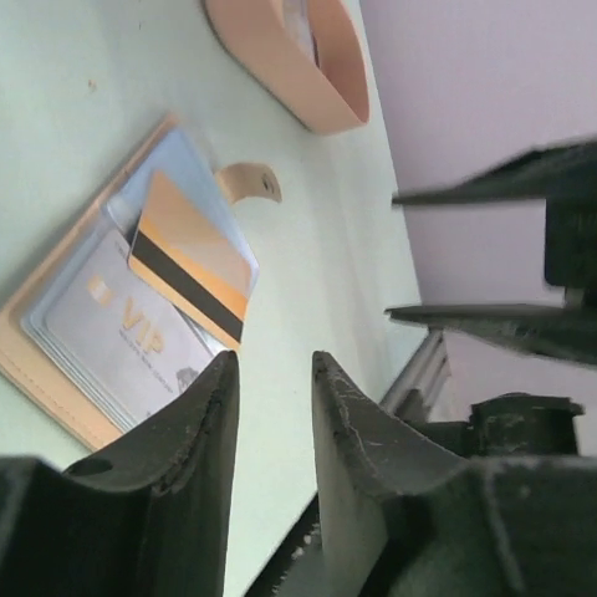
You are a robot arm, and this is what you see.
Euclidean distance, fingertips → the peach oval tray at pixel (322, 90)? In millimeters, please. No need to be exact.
277 mm.
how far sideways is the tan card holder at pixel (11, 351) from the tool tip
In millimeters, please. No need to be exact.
Left 85 mm.
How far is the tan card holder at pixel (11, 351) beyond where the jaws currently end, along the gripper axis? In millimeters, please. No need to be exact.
16 mm.
